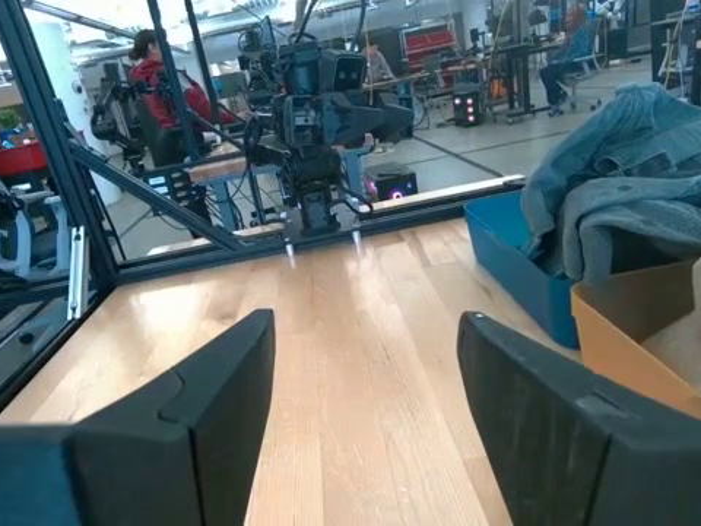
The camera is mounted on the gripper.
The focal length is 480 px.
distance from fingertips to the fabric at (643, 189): 309 millimetres
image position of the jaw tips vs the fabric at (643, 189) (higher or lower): lower
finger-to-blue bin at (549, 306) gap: 329 millimetres
